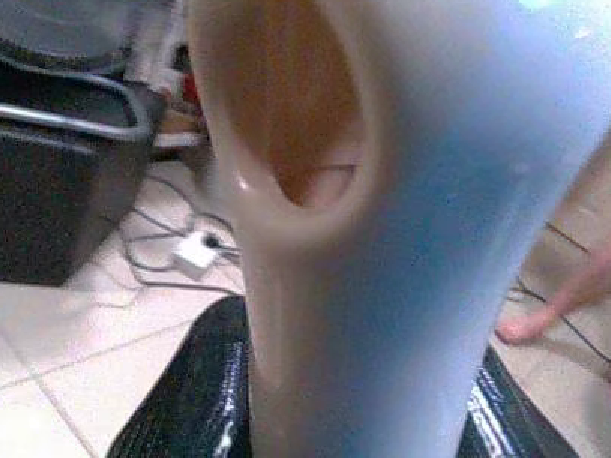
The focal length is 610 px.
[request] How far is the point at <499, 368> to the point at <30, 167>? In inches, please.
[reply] Approx. 37.2 inches.
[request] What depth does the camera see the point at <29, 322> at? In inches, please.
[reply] Approx. 37.7 inches.
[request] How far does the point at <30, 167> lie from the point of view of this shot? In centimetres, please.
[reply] Approx. 90.1 centimetres.
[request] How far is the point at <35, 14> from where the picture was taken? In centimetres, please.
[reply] Approx. 85.2 centimetres.
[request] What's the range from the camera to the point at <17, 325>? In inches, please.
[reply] Approx. 37.1 inches.
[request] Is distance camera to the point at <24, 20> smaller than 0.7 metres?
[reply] Nope.
